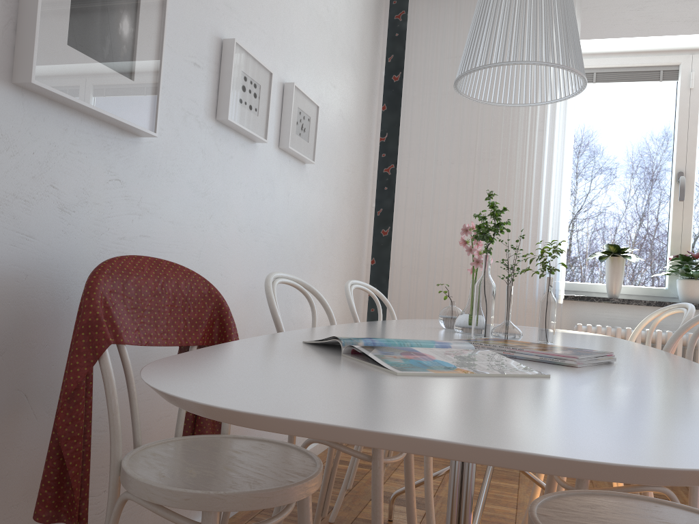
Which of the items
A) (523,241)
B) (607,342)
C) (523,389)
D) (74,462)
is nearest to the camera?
(523,389)

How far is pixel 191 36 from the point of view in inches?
72.6

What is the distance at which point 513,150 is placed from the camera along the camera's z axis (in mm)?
3587

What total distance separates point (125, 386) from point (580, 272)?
296cm

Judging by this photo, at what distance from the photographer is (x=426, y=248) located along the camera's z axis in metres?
3.74

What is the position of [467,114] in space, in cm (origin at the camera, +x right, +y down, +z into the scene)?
(72, -96, 368)

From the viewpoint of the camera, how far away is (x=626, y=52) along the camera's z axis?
3703mm

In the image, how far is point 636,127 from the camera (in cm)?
370

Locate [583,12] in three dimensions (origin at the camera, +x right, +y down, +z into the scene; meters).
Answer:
(1.39, -1.54, 3.58)

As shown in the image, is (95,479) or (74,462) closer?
(74,462)

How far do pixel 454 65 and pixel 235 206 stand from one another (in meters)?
2.15

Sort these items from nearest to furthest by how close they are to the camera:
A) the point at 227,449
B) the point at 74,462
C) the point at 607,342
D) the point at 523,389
the point at 523,389 → the point at 74,462 → the point at 227,449 → the point at 607,342

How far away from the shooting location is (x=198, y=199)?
6.36 feet

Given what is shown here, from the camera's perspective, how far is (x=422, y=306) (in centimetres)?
373

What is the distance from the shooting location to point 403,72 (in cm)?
390

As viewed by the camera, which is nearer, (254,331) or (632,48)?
(254,331)

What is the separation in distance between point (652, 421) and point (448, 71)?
3.39m

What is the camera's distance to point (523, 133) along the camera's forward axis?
3.56m

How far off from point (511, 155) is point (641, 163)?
826 mm

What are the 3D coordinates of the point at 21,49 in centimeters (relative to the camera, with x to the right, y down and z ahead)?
(-67, -45, 123)

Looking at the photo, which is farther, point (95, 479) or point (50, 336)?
point (95, 479)

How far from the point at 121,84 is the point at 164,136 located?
27cm

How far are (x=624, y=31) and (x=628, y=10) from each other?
4.9 inches
